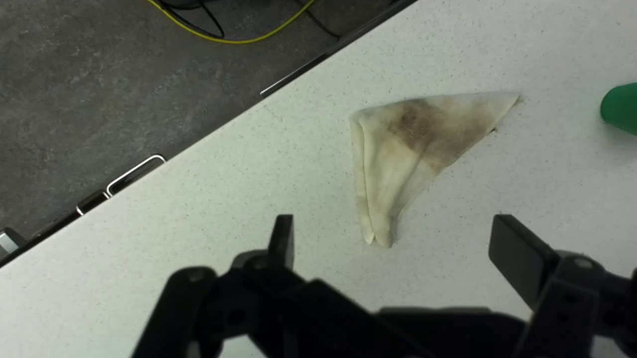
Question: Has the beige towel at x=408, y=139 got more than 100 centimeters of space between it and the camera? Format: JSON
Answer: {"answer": false}

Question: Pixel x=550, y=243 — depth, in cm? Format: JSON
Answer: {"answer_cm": 54.3}

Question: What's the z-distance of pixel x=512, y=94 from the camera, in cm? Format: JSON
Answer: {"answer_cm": 46.6}

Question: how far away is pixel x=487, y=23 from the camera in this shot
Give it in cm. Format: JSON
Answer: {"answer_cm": 44.3}

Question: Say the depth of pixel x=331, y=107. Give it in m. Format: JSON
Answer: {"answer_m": 0.461}

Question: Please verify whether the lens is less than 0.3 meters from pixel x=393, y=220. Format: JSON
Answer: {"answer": false}

